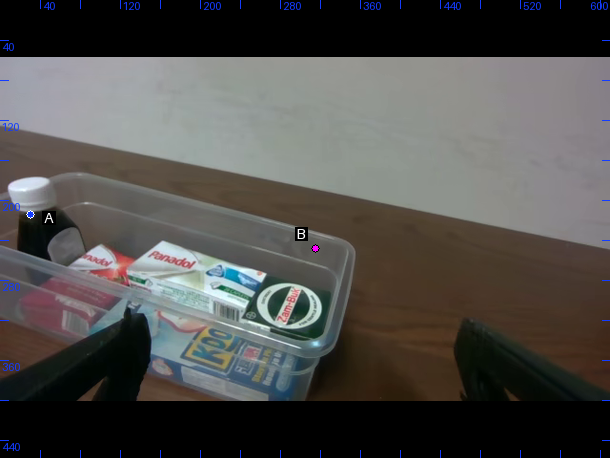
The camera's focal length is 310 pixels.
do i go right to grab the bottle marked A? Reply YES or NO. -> NO
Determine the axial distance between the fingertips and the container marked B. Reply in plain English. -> I'd say 18.6 centimeters.
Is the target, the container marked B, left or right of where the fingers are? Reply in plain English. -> For the container marked B, it's right.
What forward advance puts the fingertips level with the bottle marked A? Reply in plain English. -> The bottle marked A: 17.6 centimeters.
